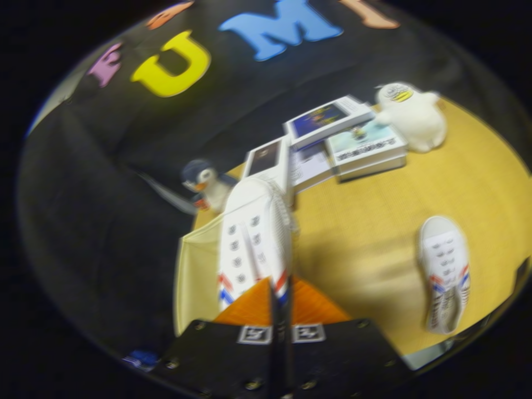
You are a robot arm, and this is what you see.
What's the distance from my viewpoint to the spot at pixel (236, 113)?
66.6 cm
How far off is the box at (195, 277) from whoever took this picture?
35.5 cm
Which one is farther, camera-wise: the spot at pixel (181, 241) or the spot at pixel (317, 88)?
the spot at pixel (317, 88)
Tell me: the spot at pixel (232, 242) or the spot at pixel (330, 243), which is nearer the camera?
the spot at pixel (232, 242)
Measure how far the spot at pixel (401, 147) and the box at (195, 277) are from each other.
54.8 cm
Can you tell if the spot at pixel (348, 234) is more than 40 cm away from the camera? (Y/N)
N
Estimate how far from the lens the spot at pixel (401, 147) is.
28.3 cm
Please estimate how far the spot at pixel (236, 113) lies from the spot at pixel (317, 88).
33.9 cm
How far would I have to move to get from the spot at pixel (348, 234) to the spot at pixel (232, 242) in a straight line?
26.2 cm
